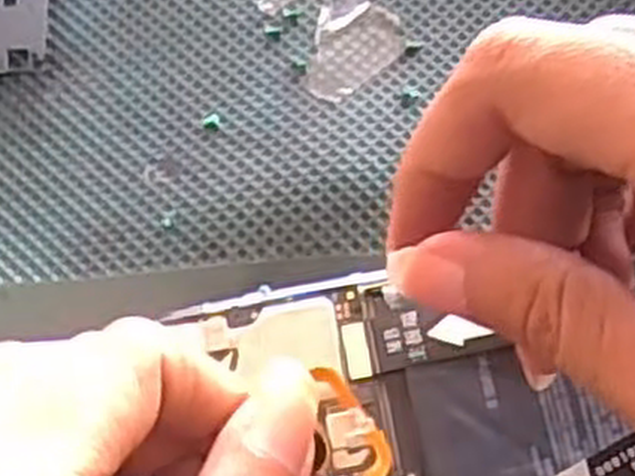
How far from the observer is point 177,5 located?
27.5 centimetres

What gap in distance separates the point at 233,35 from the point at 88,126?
0.134ft

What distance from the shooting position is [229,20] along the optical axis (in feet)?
0.889

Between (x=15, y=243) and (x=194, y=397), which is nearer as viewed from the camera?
(x=194, y=397)

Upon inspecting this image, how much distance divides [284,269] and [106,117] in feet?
0.198

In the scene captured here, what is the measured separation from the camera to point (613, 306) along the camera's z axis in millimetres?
166

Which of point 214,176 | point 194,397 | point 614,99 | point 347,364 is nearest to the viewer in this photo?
point 614,99

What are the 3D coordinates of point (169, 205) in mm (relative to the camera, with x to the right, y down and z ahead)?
(-34, -7, 254)

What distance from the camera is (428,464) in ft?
0.709

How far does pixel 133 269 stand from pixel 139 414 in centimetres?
7.0

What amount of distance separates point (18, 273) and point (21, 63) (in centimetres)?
5.3

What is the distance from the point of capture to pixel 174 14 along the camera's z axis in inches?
10.78

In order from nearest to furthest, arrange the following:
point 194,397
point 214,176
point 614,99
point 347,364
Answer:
point 614,99
point 194,397
point 347,364
point 214,176

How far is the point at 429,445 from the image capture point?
0.218 m

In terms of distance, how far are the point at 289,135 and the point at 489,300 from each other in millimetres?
91

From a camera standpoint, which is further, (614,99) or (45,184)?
(45,184)

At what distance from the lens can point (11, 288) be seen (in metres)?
0.251

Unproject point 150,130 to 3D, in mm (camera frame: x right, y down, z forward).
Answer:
(-39, -25, 263)

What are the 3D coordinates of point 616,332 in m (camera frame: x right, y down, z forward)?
(0.046, 0.014, 0.164)

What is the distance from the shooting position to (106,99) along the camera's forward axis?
0.876 feet

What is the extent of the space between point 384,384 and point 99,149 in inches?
3.58

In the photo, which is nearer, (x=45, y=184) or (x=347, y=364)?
(x=347, y=364)

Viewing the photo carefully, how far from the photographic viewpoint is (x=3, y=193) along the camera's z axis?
0.260m
